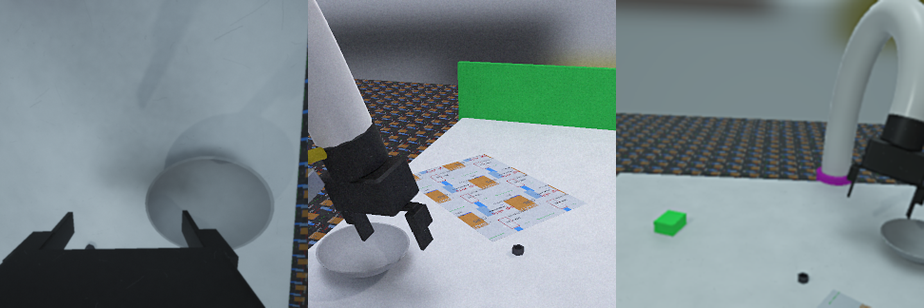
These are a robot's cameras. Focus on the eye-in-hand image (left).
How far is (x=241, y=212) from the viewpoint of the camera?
0.181 metres

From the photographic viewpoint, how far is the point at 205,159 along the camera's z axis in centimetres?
14.6

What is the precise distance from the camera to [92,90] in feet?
0.521

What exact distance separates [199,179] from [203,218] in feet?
0.194

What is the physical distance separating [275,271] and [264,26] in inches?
11.64

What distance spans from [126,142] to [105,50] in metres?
0.098

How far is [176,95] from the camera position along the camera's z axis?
0.153 metres

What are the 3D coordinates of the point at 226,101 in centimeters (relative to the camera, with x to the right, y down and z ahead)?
(7.0, -5.1, 15.1)

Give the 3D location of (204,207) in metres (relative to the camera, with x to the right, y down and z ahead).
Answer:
(0.063, 0.067, 0.193)

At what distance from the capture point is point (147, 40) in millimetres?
138

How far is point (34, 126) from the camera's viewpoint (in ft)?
0.599

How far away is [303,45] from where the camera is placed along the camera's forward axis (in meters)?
0.131

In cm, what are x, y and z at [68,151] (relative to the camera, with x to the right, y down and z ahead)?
(-11.7, -0.4, 19.0)

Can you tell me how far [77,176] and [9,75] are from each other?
150 millimetres

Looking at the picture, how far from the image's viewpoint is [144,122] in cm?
16.6

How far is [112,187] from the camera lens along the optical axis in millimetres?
203

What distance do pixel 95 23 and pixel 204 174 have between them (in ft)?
0.630
